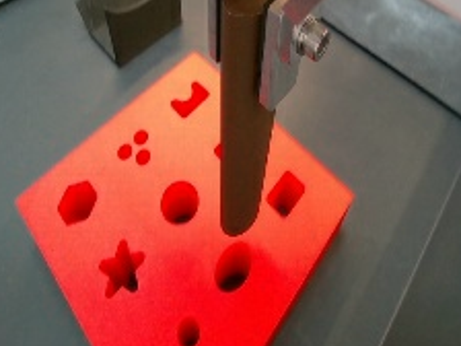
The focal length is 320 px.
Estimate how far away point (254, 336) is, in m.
0.24
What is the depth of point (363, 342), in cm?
28.9
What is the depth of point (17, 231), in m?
0.33
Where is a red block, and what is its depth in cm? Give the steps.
Location: (163, 299)
Edge pixels: (86, 143), (274, 331)
Apparent span = sqrt((274 - 86)**2 + (331 - 143)**2) = 266 px
Physical span ~ 22.4 cm
Depth = focal length * physical span / apparent span = 320 * 22.4 / 266 = 26.9 cm
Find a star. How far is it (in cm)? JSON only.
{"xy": [120, 268], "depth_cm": 28.2}
